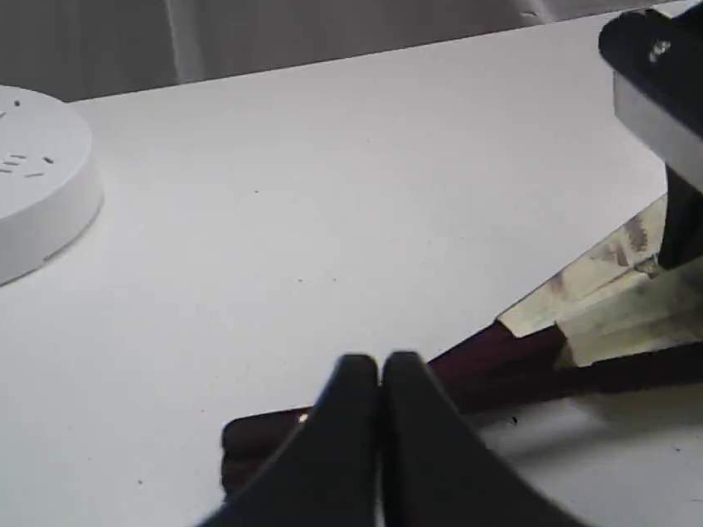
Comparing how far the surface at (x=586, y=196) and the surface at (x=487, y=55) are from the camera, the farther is the surface at (x=487, y=55).
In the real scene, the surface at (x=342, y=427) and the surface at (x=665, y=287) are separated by 19.2 centimetres, point to point.
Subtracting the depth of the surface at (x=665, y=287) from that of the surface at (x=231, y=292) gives 7.8 centimetres.
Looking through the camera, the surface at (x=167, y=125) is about 45.2 centimetres away.
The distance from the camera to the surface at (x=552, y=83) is 52.8 centimetres.
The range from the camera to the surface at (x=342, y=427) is 9.1 centimetres.
